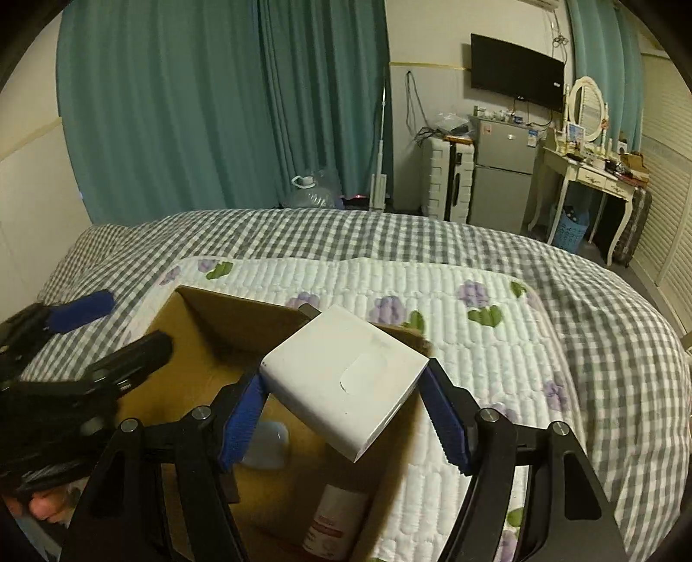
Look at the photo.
Work out which of the point at (337, 394) and the point at (130, 286) is closer to the camera. Format: JSON -> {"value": "point at (337, 394)"}
Work out which of the point at (232, 231) and the point at (420, 282) is closer to the camera. Format: JSON -> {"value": "point at (420, 282)"}
Work out which of the point at (254, 395) and the point at (200, 194) is closer to the camera. Format: JSON -> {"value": "point at (254, 395)"}
What depth would a depth sensor at the camera report for the point at (305, 111) in metres? Format: JSON -> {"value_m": 1.654}
how far is the point at (254, 395) from the point at (305, 111) in real life
Give it in metres. Format: JSON -> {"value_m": 2.099}
Judging from the image, how far is the point at (232, 231) from the point at (130, 286) in metres? Format: JSON -> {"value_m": 0.207}
